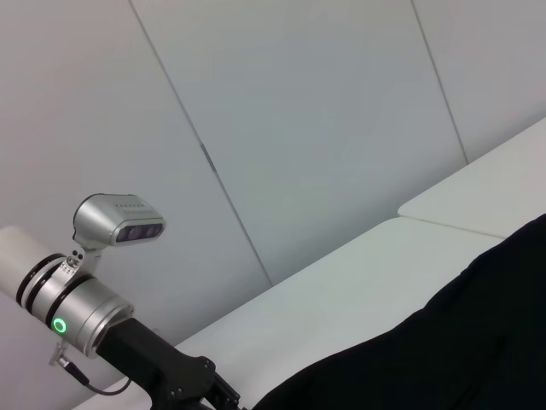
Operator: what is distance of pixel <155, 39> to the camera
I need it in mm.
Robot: ~699 mm
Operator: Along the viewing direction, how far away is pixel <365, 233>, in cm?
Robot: ~78.1 cm
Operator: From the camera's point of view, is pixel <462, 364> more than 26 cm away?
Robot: yes
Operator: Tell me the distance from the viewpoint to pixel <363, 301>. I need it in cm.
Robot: ~60.2 cm
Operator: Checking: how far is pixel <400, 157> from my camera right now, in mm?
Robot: ~854 mm
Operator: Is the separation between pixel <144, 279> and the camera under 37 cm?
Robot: no
